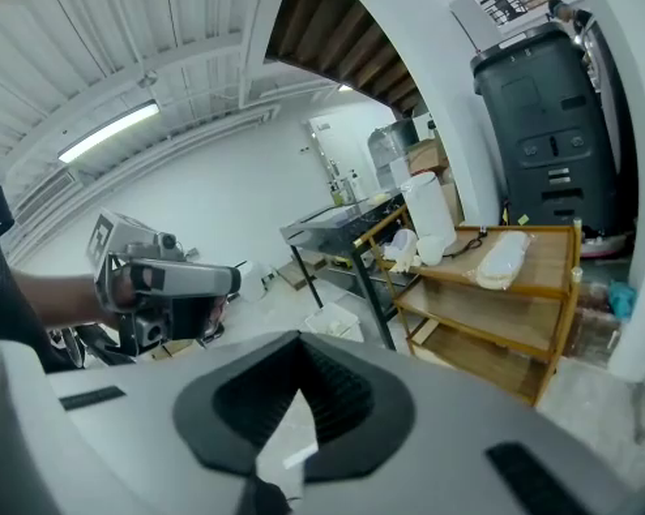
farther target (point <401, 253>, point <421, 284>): Point <421, 284>.
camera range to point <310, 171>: 338 centimetres.
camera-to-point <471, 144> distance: 84 centimetres.
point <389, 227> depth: 88 centimetres.
